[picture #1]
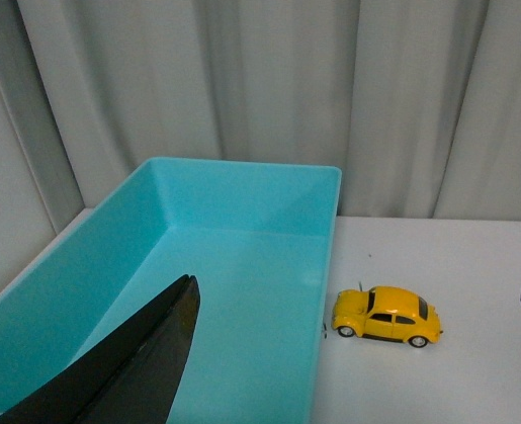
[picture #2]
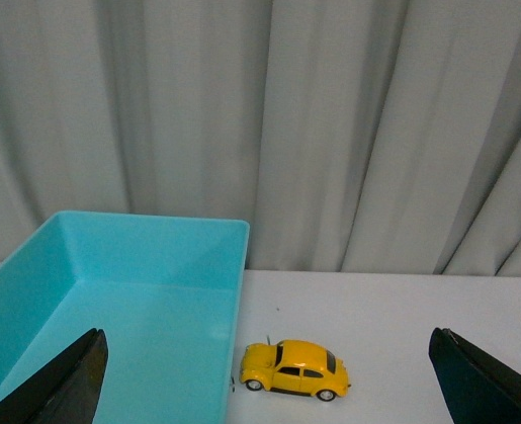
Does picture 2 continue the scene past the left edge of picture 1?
no
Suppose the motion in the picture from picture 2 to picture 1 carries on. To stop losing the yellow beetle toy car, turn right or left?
right
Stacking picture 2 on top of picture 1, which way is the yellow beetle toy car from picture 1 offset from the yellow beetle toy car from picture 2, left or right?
right
